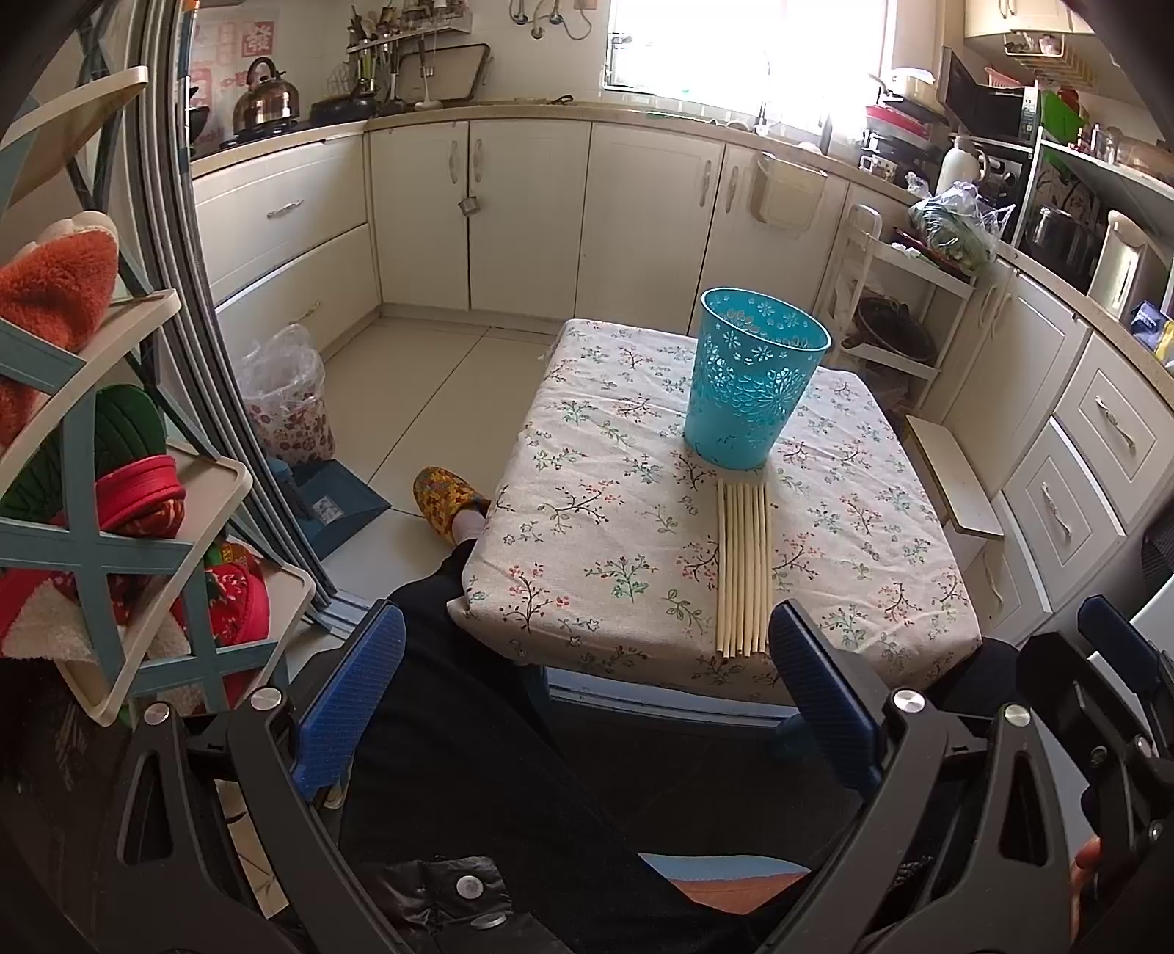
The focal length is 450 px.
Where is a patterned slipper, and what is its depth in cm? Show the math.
Location: (442, 494)
Opposite edges: (426, 519), (465, 480)
Apparent span = sqrt((465 - 426)**2 + (519 - 480)**2) = 55 px
Real span ~ 10.9 cm
Distance from the camera = focal length * real span / apparent span = 450 * 10.9 / 55 = 89.2 cm
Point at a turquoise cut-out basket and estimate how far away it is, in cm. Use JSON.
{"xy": [760, 349], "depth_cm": 35.6}
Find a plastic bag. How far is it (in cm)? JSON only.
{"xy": [283, 372], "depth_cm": 80.5}
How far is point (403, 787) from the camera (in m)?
0.210
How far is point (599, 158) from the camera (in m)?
1.032
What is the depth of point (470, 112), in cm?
96.4
